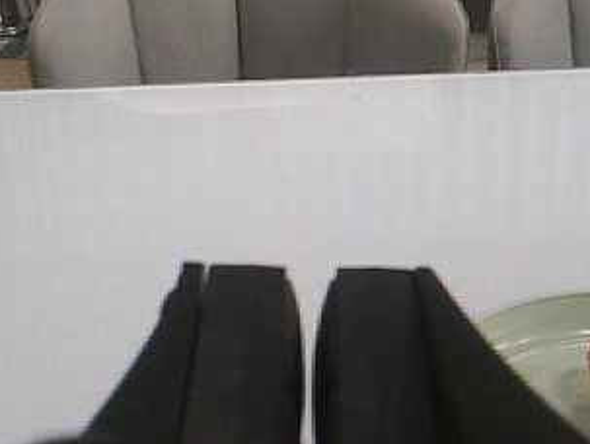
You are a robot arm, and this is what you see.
the surface at (x=67, y=261) z distance from camera - 23 inches.
distance camera to the surface at (x=552, y=256) - 22 inches.
distant one of the surface at (x=516, y=164), the surface at (x=322, y=12) - The surface at (x=322, y=12).
dist the surface at (x=516, y=164) to the surface at (x=230, y=252) - 9 inches.
